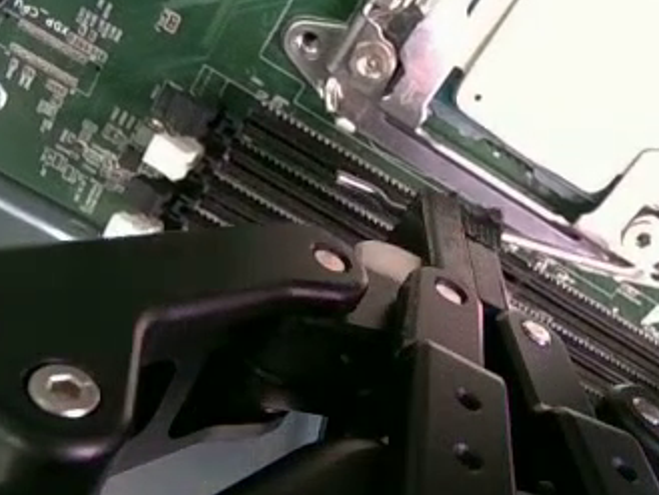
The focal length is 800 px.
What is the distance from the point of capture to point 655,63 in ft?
0.488

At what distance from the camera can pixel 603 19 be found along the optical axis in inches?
5.74

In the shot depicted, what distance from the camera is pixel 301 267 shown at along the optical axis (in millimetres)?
107

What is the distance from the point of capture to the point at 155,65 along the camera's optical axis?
0.168 m

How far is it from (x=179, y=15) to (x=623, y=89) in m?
0.089

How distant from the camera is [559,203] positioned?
0.551 ft

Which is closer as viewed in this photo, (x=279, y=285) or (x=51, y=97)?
(x=279, y=285)

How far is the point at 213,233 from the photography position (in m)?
0.106

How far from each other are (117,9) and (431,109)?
0.066 metres

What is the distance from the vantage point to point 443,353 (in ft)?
0.323

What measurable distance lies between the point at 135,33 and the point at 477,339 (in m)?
0.099

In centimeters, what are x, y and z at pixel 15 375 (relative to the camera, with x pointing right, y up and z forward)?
(-2.8, -1.1, 7.2)

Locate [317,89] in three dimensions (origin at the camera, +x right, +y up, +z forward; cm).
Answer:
(-0.2, 3.2, 16.3)

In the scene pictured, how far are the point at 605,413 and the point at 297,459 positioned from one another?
5.4 centimetres

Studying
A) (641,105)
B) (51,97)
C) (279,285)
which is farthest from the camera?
(51,97)

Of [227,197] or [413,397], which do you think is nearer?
[413,397]

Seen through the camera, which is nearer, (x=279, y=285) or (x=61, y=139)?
(x=279, y=285)

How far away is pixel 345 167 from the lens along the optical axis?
0.172 meters

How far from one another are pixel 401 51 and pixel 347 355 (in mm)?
69

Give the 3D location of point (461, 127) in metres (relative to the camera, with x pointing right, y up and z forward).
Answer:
(0.027, 0.025, 0.163)

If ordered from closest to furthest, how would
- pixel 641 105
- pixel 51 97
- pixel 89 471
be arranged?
pixel 89 471
pixel 641 105
pixel 51 97

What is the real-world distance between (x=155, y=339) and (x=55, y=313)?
1.1 cm

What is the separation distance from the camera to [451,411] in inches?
3.46
